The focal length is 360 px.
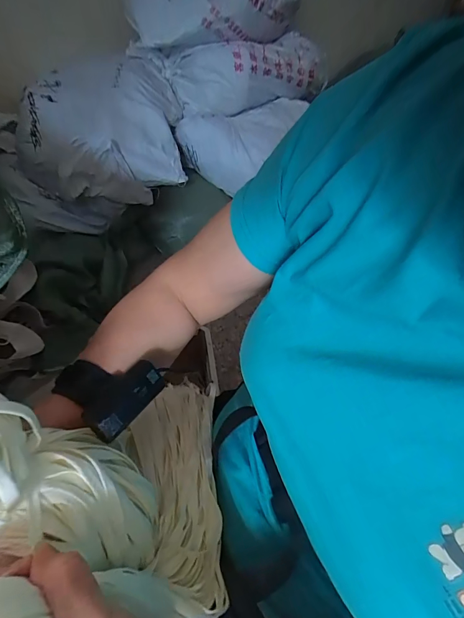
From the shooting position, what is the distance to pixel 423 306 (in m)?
0.18

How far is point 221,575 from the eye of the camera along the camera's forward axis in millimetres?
307

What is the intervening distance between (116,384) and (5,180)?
3.534ft

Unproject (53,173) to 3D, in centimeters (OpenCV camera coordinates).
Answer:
(-57.6, -43.6, 117.5)

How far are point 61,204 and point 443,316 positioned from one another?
4.072 feet

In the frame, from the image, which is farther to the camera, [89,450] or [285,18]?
[285,18]

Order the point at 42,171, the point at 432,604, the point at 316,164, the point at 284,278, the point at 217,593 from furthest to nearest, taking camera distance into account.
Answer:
the point at 42,171 → the point at 217,593 → the point at 284,278 → the point at 316,164 → the point at 432,604

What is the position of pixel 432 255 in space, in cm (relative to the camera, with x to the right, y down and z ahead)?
(10.0, -2.7, 18.2)

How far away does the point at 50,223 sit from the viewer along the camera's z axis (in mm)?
1194

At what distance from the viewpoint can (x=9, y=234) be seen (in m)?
0.41

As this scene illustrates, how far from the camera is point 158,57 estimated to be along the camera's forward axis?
119.3 cm

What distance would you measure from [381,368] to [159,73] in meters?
1.39

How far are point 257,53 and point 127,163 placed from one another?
59.6 centimetres

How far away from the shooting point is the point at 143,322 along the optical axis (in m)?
0.35

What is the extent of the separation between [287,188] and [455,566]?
0.23 m

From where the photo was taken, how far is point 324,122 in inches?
9.30

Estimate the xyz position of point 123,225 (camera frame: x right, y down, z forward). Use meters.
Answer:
(-0.385, -0.294, 1.293)

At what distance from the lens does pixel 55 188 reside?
1.18 meters

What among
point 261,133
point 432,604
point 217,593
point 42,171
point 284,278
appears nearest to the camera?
point 432,604

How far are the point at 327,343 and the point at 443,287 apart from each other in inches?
2.77

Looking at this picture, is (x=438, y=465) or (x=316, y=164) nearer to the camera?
(x=438, y=465)

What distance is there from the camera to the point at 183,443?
0.39 m

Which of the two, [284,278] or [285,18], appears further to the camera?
[285,18]
